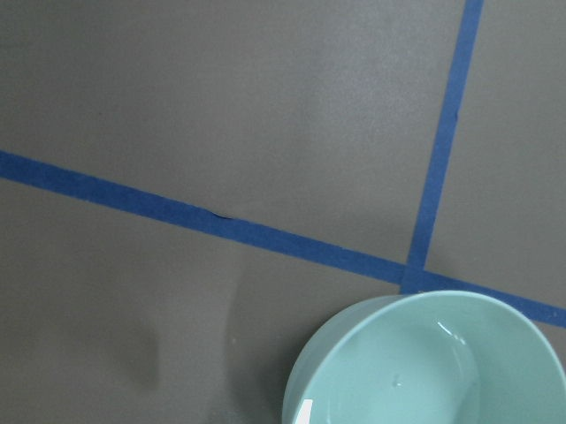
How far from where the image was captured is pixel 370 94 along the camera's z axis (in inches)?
7.33

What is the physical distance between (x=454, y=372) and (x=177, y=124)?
0.165 meters

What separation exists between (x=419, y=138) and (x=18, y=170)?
16.9 cm

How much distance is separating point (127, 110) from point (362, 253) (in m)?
0.116

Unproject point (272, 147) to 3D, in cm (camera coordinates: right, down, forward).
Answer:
(-0.4, -2.8, 17.6)

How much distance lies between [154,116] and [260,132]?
4.4 centimetres

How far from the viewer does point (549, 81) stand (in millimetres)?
209

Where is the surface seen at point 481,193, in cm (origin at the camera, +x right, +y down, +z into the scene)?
(9.7, -1.0, 20.0)

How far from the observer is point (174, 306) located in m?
0.167

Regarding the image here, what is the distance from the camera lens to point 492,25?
20.1 cm

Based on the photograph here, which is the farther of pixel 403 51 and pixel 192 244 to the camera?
pixel 403 51

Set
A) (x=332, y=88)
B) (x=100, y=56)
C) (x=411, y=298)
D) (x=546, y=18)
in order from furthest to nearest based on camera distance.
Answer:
(x=546, y=18) → (x=332, y=88) → (x=100, y=56) → (x=411, y=298)

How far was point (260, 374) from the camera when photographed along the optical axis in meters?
0.175

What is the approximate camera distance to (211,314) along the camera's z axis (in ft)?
0.559

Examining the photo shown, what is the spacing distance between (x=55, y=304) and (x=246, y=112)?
10.7 centimetres

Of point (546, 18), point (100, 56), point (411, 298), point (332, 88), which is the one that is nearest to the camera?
point (411, 298)

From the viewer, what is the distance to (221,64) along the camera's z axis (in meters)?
0.171

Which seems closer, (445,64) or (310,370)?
(310,370)

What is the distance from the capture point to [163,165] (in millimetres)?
166

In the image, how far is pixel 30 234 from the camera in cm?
15.5

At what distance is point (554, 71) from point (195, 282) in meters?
0.206

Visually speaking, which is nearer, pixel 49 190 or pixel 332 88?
pixel 49 190

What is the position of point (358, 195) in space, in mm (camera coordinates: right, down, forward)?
(34, -8, 185)
